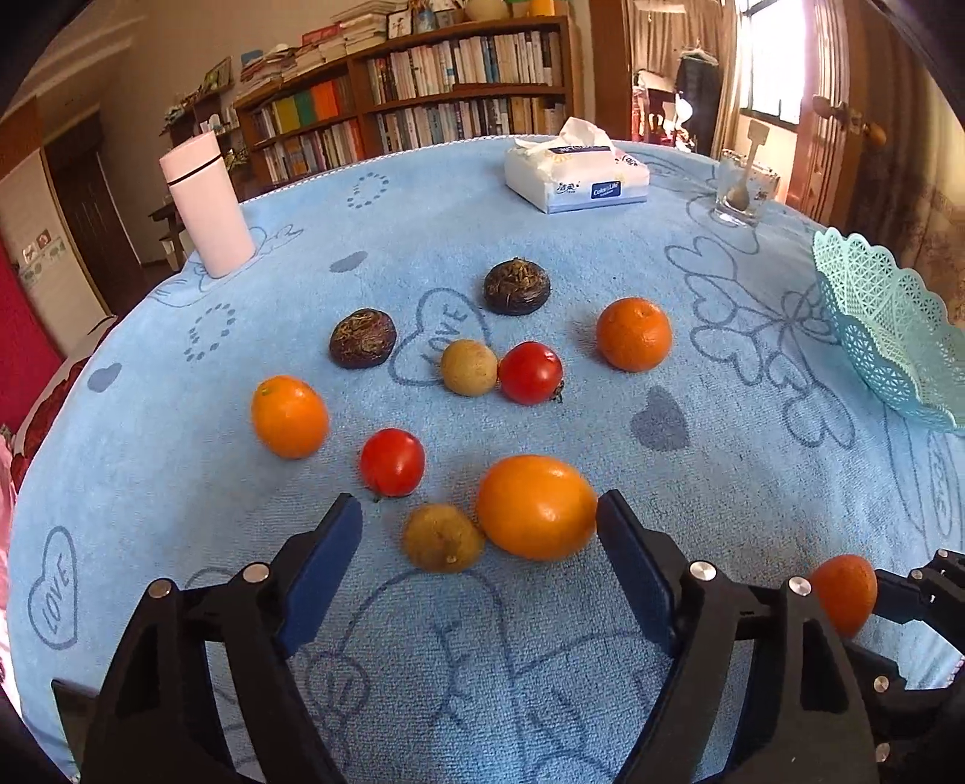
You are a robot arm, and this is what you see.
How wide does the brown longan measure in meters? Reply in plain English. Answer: My estimate is 0.029 m.
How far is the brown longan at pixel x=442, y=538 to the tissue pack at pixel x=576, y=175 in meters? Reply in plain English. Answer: About 0.310 m.
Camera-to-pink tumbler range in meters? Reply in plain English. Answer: Maybe 0.259 m.
